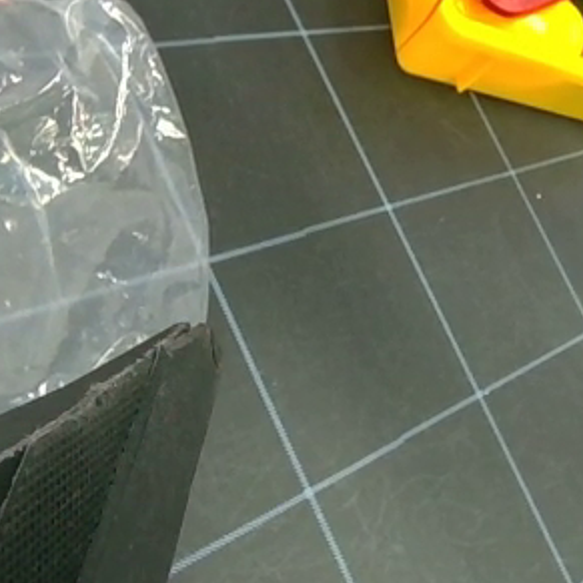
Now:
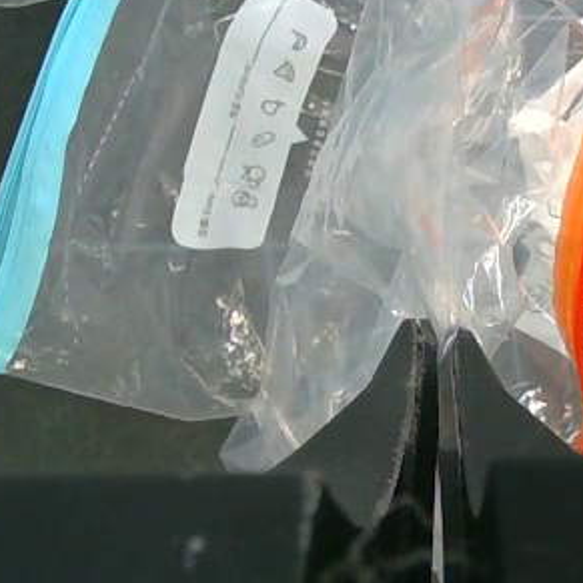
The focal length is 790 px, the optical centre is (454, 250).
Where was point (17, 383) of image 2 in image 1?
out of view
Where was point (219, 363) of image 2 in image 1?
out of view
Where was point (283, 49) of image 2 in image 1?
out of view
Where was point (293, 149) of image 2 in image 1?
out of view
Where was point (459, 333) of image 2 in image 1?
moved
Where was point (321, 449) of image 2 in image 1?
on the gripper
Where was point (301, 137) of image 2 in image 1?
out of view
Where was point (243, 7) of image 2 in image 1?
out of view
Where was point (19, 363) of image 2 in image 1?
out of view
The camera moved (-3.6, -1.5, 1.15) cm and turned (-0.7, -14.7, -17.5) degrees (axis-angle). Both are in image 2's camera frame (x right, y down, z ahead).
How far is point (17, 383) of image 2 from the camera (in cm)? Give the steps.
In image 1: out of view, so can't triangulate
Depth by eye ≈ 24.4 cm
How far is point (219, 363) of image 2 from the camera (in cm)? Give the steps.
In image 1: out of view, so can't triangulate
Depth by eye ≈ 27.2 cm
